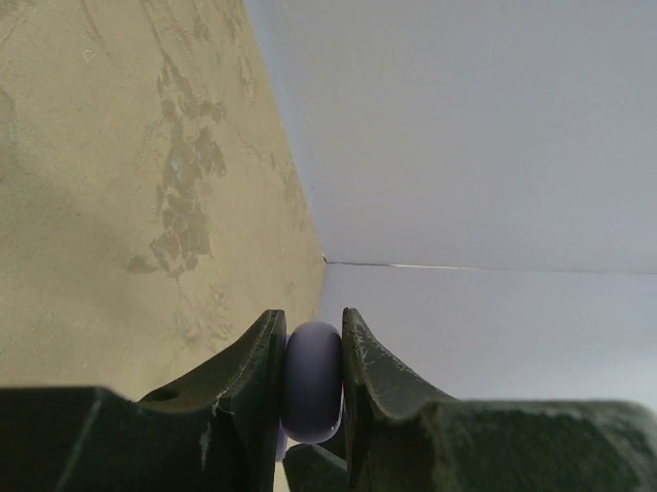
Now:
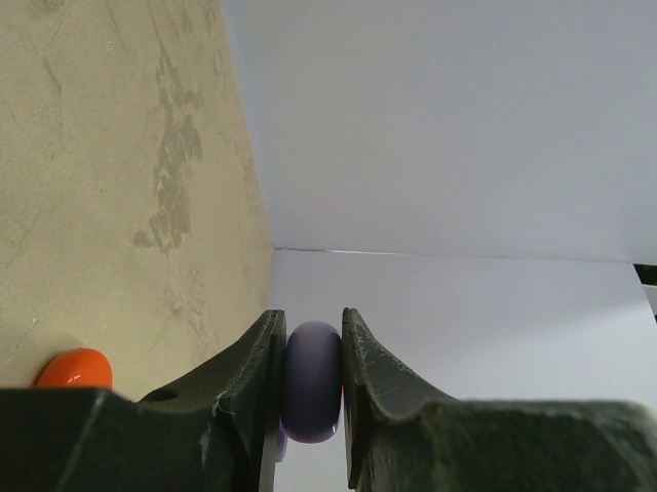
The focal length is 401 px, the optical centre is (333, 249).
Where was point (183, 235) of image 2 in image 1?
[199, 256]
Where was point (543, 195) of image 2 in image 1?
[635, 198]
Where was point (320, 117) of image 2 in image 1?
[364, 123]
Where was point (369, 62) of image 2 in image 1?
[413, 58]
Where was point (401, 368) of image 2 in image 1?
on the gripper
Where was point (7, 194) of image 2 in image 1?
out of view
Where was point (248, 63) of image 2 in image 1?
[284, 70]
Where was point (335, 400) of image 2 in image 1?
on the gripper
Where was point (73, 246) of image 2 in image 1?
[35, 279]
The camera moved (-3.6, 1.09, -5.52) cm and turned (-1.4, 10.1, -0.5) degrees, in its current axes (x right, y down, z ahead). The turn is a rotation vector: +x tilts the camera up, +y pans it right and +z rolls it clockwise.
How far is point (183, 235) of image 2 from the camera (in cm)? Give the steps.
Same point in image 1: (199, 256)
Lens distortion: small
Without the rotation = (199, 256) rotated by (1.4, -10.1, 0.5) degrees = (115, 245)
Shift in x = 115 - 183 = -68 px
Pixels from centre = 115 - 333 = -218 px
Depth = (focal length · move right - pixels from centre · move ahead) / shift = (401 · (-3.6) - (-218) · (-5.52)) / (-68) = (-1443.6 - 1203.36) / (-68) = -2646.96 / (-68) = 38.9 cm
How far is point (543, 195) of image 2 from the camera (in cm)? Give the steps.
Same point in image 1: (635, 198)
Lens distortion: small
Without the rotation = (635, 198) rotated by (1.4, -10.1, 0.5) degrees = (537, 196)
Shift in x = 537 - 543 = -6 px, too small to triangulate
Estimated depth ≈ 80.8 cm
